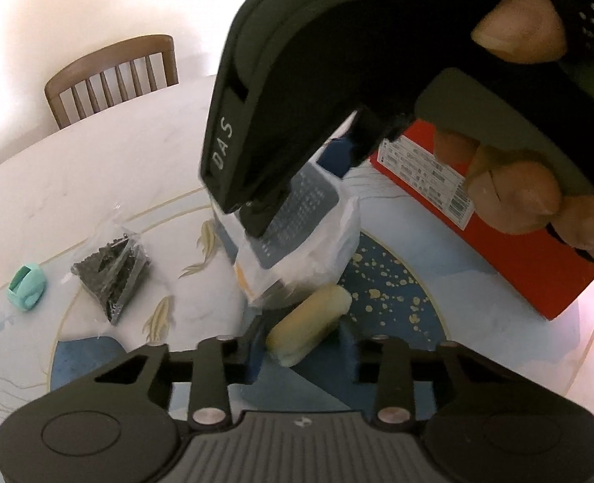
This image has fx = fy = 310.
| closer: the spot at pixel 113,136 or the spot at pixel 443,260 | The spot at pixel 443,260. |
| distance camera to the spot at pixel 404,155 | 23.3 cm. |
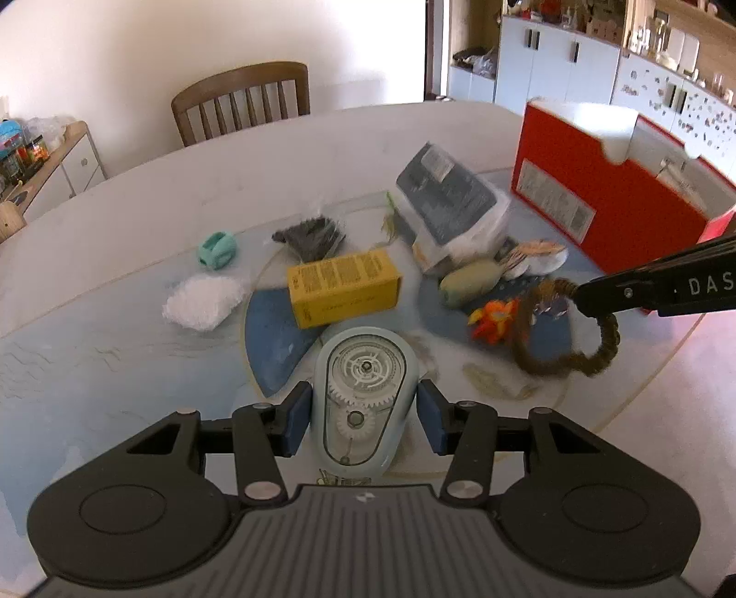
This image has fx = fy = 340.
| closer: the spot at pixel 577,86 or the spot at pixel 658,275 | The spot at pixel 658,275. |
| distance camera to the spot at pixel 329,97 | 110.5 cm. |
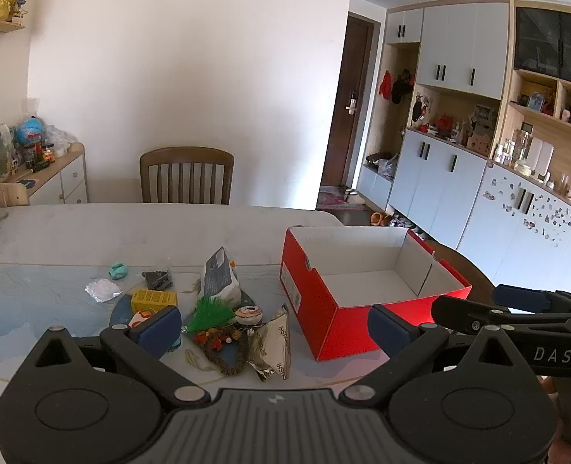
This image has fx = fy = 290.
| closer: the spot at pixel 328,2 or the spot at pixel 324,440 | The spot at pixel 324,440. |
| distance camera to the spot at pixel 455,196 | 198.7 cm. |
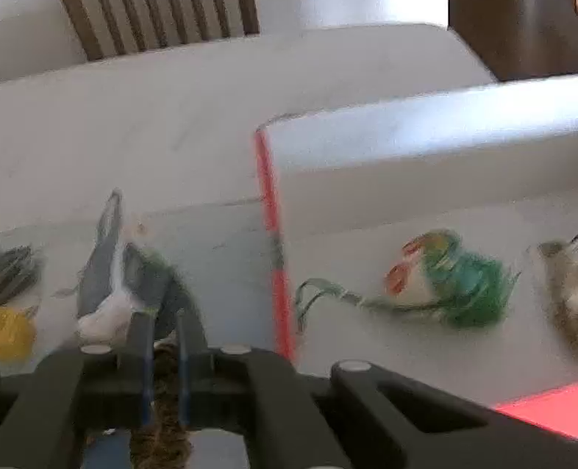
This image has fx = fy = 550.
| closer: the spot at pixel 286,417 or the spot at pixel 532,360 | The spot at pixel 286,417. |
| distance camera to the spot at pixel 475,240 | 40.5 cm. |
